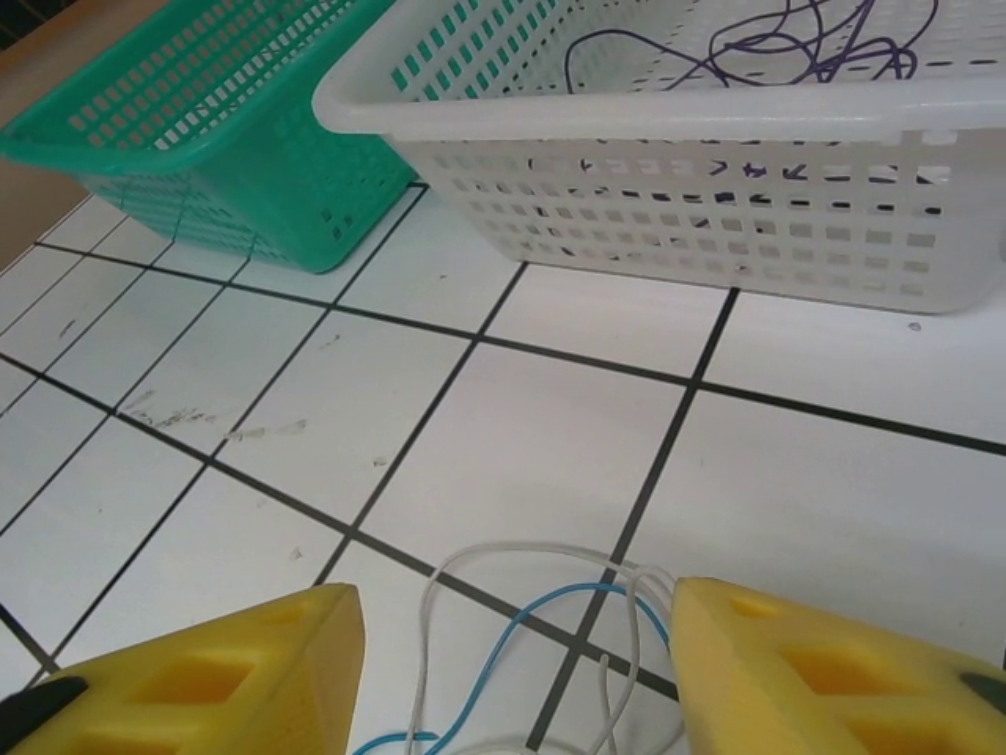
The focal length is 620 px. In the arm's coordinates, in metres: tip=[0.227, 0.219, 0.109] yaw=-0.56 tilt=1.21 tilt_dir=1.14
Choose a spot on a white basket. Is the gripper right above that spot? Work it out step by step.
White basket: at (854, 189)
Where the gripper would land: (645, 748)
Error right in the picture: about 0.087 m
Error up in the picture: about 0.109 m
Picture right, in the arm's axes = (cos(yaw), sin(yaw)) = (cos(-0.56), sin(-0.56)) = (0.847, -0.531)
Picture up, in the arm's axes = (-sin(yaw), cos(yaw)) = (0.531, 0.847)
Move = error right * picture right + error up * picture up = 0.087 * (0.847, -0.531) + 0.109 * (0.531, 0.847) = (0.132, 0.046) m
Goal = tip + move = (0.227, 0.219) + (0.132, 0.046) = (0.359, 0.265) m
Length of the move = sqrt(0.132^2 + 0.046^2) = 0.140 m
Lined up (within 0.02 m)? 0.140 >= 0.02, so no
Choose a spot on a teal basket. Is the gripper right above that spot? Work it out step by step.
Teal basket: at (217, 176)
Where the gripper would land: (645, 748)
Error right in the picture: about -0.135 m
Error up in the picture: about 0.214 m
Picture right, in the arm's axes = (cos(yaw), sin(yaw)) = (cos(-0.56), sin(-0.56)) = (0.847, -0.531)
Picture up, in the arm's axes = (-sin(yaw), cos(yaw)) = (0.531, 0.847)
Move = error right * picture right + error up * picture up = -0.135 * (0.847, -0.531) + 0.214 * (0.531, 0.847) = (-0.001, 0.253) m
Goal = tip + move = (0.227, 0.219) + (-0.001, 0.253) = (0.226, 0.472) m
Length of the move = sqrt((-0.001)^2 + 0.253^2) = 0.253 m
Lined up (within 0.02 m)? 0.253 >= 0.02, so no
